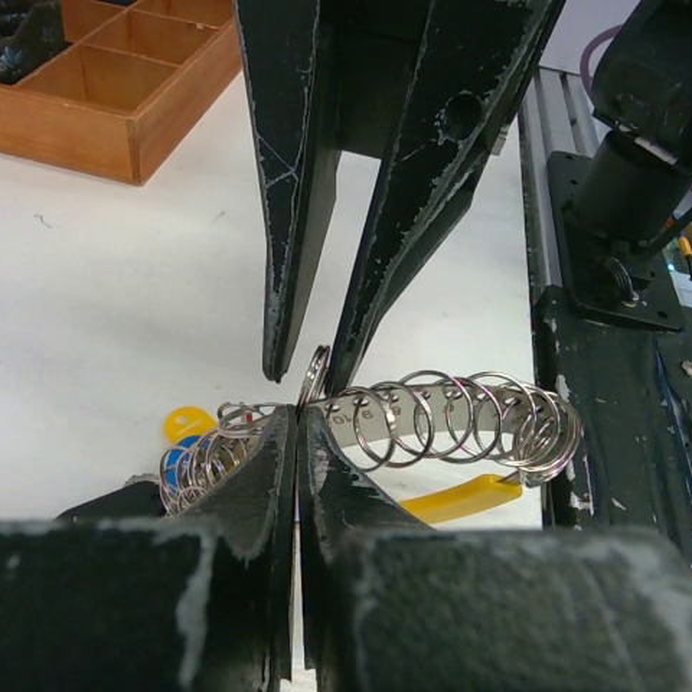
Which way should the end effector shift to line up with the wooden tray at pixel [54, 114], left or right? Left
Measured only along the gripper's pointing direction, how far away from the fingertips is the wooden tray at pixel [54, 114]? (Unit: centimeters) 26.4 cm
